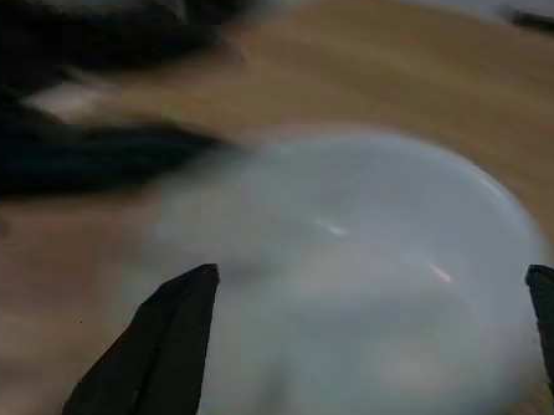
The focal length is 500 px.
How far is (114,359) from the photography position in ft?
0.25

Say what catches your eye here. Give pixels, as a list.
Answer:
- bowl [345,287]

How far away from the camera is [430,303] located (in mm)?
198

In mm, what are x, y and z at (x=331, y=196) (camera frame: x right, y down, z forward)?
(24, -5, 221)

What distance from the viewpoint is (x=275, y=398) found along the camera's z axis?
0.561 feet

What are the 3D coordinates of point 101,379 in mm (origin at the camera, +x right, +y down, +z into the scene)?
(-25, 25, 73)

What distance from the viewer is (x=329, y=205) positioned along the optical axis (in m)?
0.22

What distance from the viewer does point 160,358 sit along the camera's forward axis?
7.6cm

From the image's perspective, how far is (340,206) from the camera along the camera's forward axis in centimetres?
22.2

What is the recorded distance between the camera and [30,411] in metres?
0.18

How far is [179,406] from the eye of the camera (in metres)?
0.08
